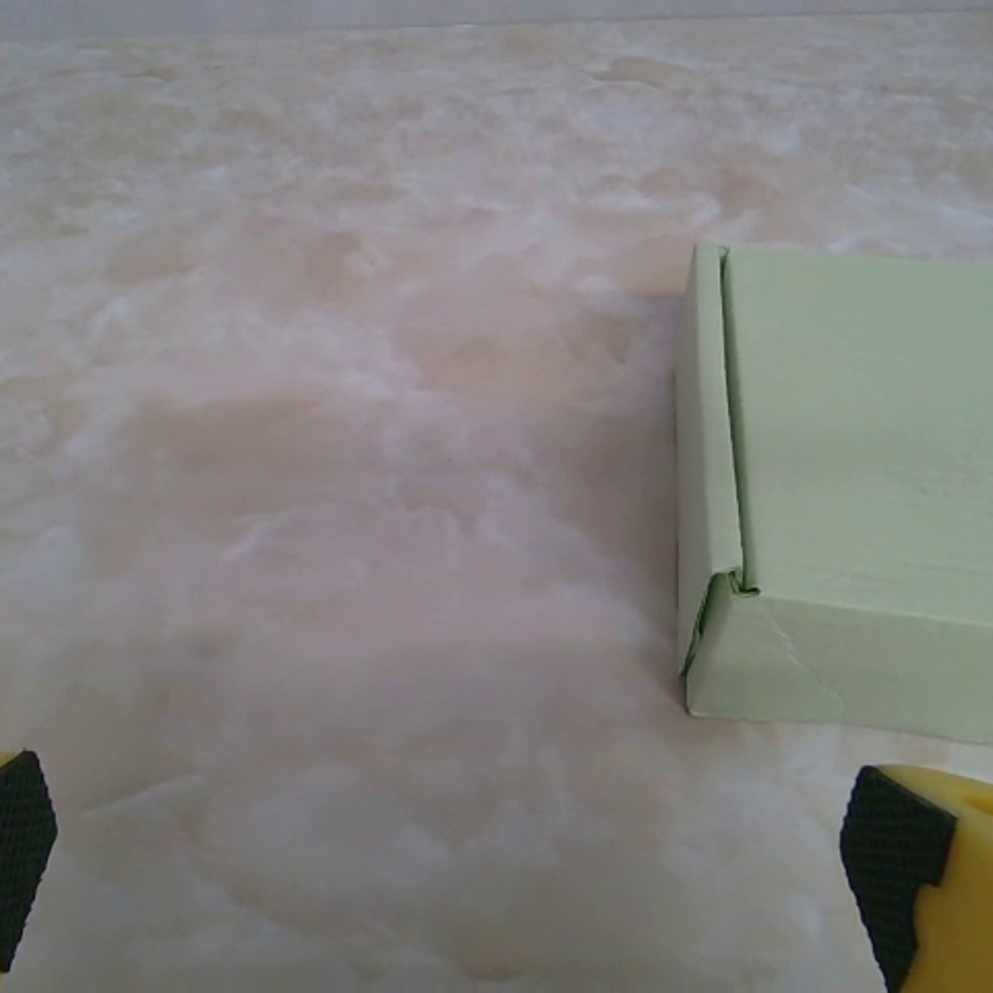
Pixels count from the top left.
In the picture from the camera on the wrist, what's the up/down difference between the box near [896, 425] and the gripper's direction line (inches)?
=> Up 0.6 inches.
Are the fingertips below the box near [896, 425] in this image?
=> Yes.
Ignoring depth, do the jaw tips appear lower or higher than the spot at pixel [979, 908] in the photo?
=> Higher.
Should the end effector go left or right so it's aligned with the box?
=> Right.
